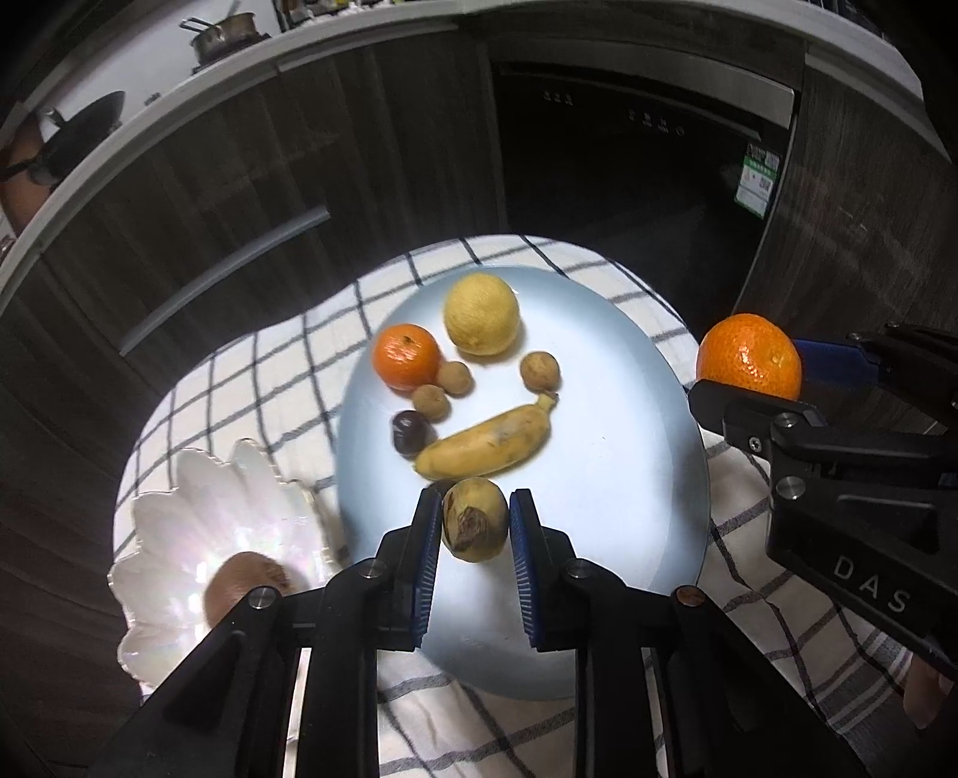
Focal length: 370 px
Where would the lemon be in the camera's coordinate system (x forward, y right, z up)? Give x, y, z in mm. (236, 4, 63)
